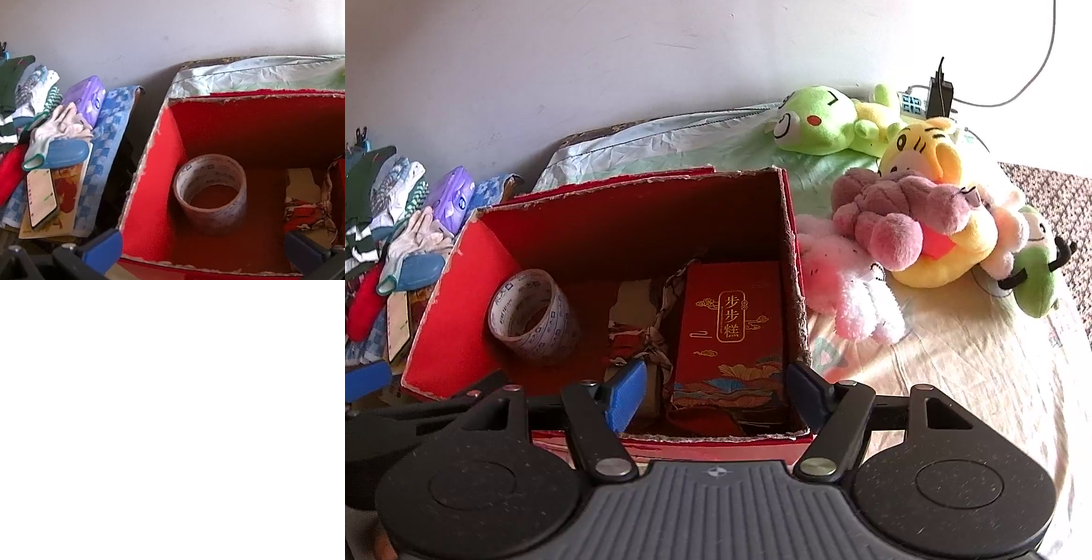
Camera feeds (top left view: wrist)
The distance separating the surface at (269, 78) and the phone at (42, 196) is roughly 0.514 meters.
Going straight from the red cardboard box at (147, 156) to the purple packet at (87, 99) covers 0.381 meters.
In the real scene, the crumpled printed wrapper at (309, 210) and the surface at (252, 237) are separated by 0.073 meters, point to point.
